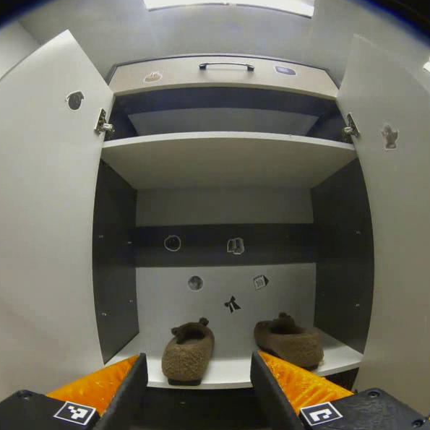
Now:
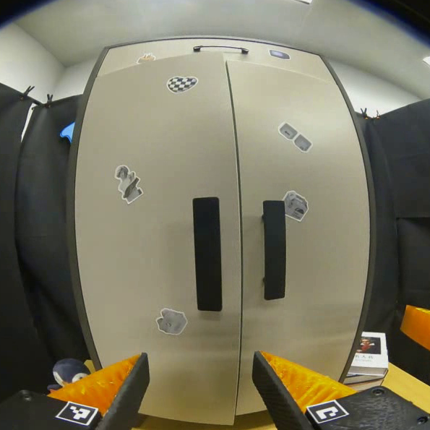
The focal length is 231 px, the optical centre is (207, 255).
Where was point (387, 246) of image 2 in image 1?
hidden
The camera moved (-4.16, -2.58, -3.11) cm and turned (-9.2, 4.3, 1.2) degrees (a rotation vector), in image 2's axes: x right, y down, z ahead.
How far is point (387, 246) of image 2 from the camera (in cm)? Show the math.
Same point in image 1: hidden, so can't triangulate
Depth by eye ≈ 87.2 cm
